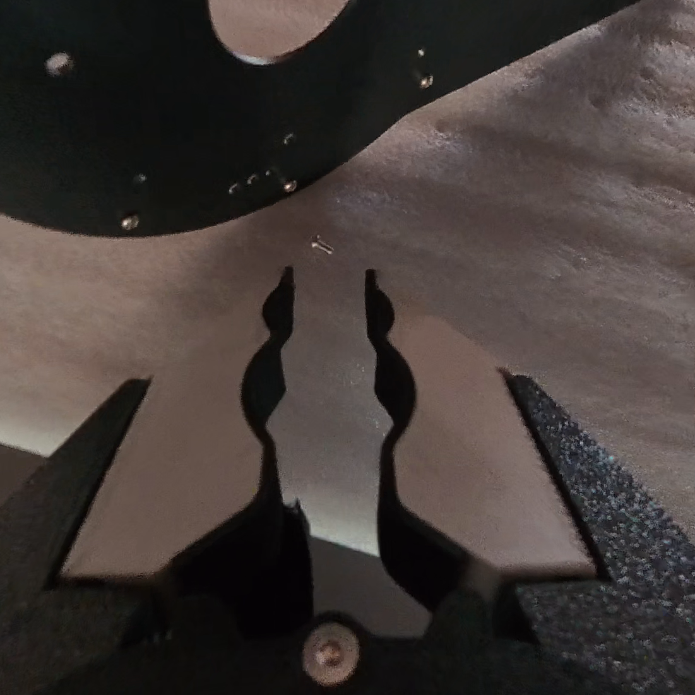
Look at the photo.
### I need to know if the tiny silver screw at (322, 245) is closer than 12 cm to the camera.
Nope.

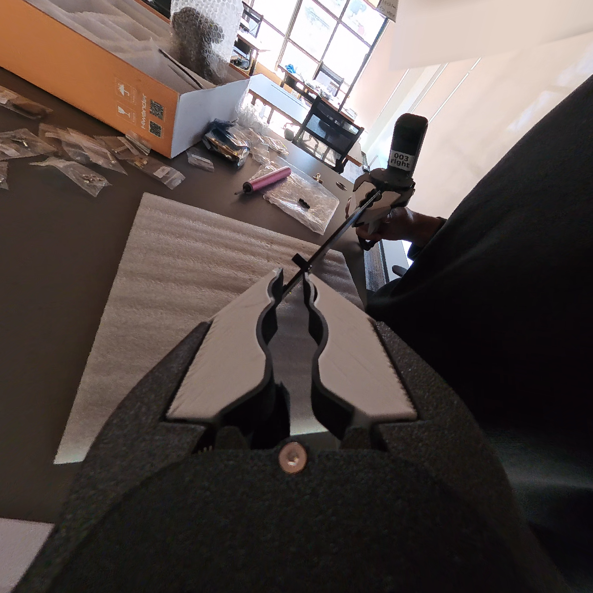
### I need to know if the white foam sheet at (179, 273) is closer than 47 cm to the camera.
Yep.

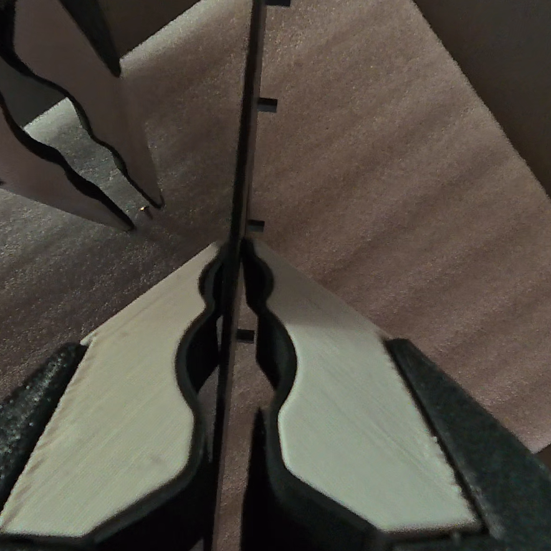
### I need to know if the thin black plate at (247, 87) is closer than 9.3 cm to the camera.
Nope.

